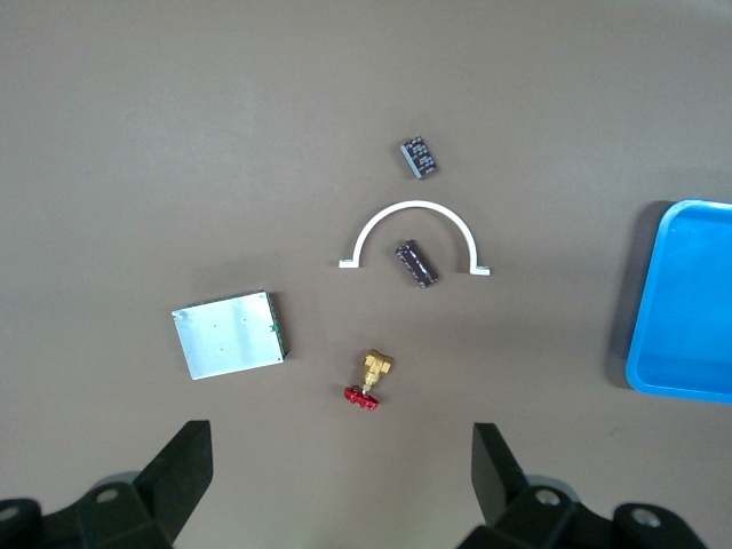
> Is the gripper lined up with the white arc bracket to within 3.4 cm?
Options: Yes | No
No
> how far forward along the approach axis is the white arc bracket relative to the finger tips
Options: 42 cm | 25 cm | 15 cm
42 cm
